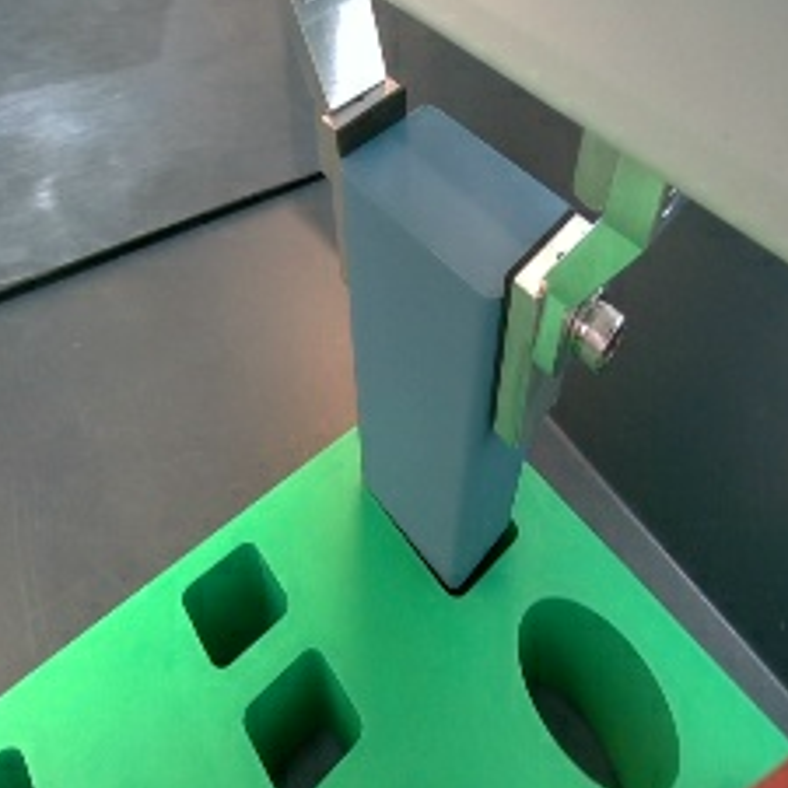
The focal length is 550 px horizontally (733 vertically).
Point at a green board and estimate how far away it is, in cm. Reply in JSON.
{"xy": [299, 698], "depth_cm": 18.4}
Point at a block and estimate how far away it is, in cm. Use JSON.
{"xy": [436, 222], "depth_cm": 11.8}
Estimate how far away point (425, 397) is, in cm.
14.3
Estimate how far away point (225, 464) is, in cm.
27.0
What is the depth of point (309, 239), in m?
0.370
